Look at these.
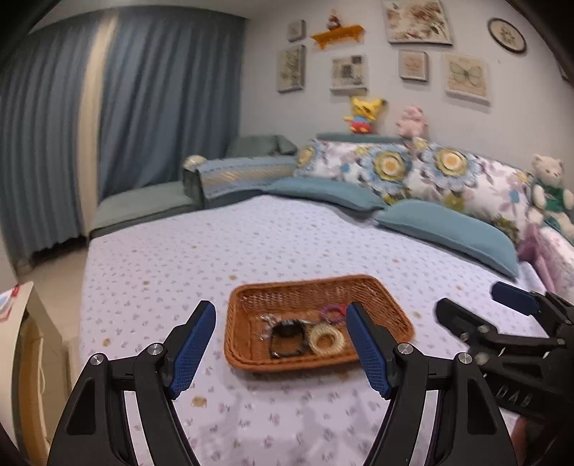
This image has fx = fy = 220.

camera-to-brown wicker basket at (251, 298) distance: 41 cm.
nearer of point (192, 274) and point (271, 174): Point (192, 274).
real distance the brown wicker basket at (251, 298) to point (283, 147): 164 cm.
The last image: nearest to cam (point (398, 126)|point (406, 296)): Point (406, 296).
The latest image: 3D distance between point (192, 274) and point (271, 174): 95 cm.
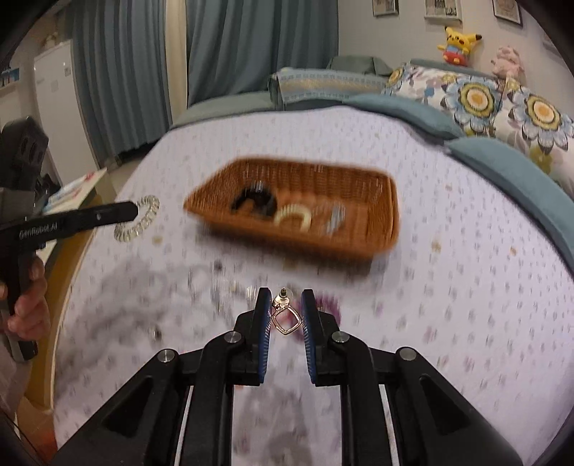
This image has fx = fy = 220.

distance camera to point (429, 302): 21 cm.
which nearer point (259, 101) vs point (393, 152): Point (393, 152).
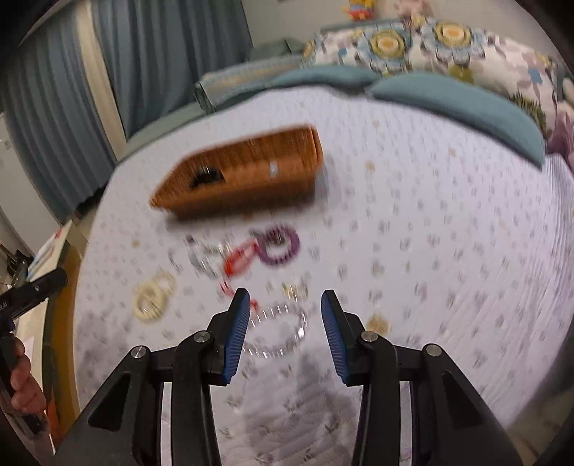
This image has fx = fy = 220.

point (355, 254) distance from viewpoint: 23 cm.
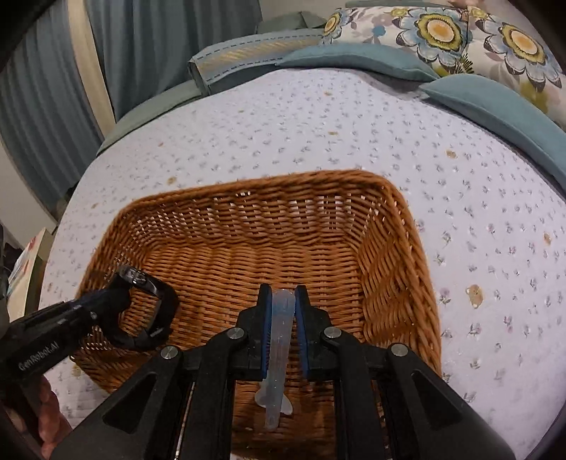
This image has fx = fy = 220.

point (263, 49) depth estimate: 72 cm.
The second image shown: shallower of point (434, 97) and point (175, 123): Point (434, 97).
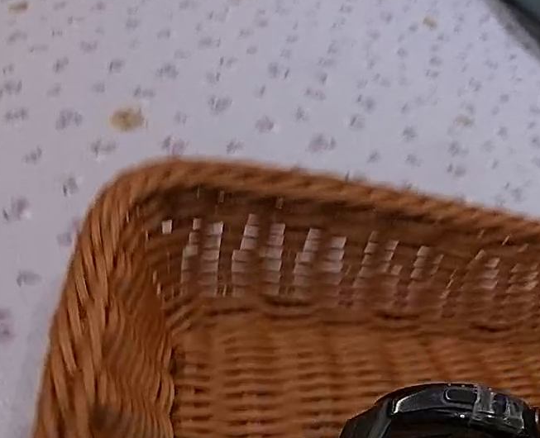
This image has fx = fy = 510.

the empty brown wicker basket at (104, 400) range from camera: 12 cm.
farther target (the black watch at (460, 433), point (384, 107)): Point (384, 107).
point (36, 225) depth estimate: 22 cm.
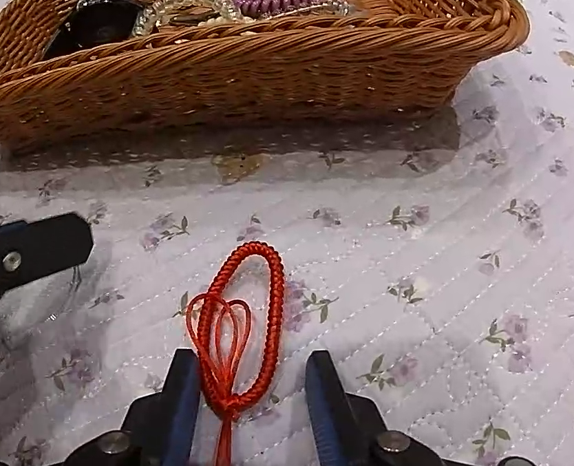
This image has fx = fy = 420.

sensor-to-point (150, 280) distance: 14 cm.
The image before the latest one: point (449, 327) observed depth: 21 cm.
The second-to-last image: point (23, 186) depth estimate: 23 cm.
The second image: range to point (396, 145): 59 cm.
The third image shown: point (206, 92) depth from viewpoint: 96 cm.
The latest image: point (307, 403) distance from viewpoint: 11 cm.
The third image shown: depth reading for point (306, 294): 21 cm.
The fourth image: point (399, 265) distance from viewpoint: 12 cm.
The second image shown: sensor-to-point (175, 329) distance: 20 cm.
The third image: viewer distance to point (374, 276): 20 cm.
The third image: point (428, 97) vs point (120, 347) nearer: Point (120, 347).
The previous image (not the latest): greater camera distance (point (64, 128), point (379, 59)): Point (379, 59).
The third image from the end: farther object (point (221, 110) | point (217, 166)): Point (221, 110).
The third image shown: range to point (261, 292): 22 cm.
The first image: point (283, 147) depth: 176 cm.
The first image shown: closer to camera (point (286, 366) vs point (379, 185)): Point (286, 366).
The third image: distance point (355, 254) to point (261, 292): 11 cm.
